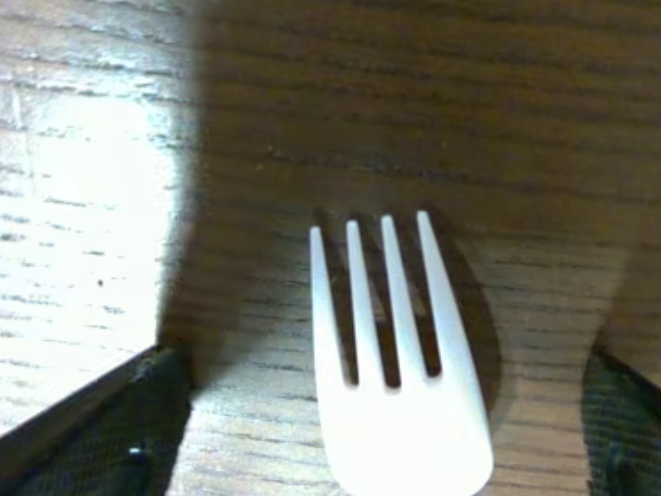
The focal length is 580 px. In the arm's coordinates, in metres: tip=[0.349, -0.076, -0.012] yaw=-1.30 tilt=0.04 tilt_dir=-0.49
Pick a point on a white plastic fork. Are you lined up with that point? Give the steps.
White plastic fork: at (407, 445)
Spot straight below the gripper: (375, 399)
Gap right in the picture ≈ 0.005 m
Gap up in the picture ≈ -0.004 m
Picture right, in the arm's axes = (cos(yaw), sin(yaw)) = (cos(-1.30), sin(-1.30)) = (0.267, -0.964)
Picture up, in the arm's axes = (-sin(yaw), cos(yaw)) = (0.964, 0.267)
Move = gap right × picture right + gap up × picture up = 0.005 × (0.267, -0.964) + (-0.004) × (0.964, 0.267) = (-0.003, -0.006) m
Goal = tip + move = (0.349, -0.076) + (-0.003, -0.006) = (0.346, -0.082) m
Length of the move = √((-0.003)² + (-0.006)²) = 0.007 m
Lined up (within 0.02 m)? 0.007 < 0.02, so yes
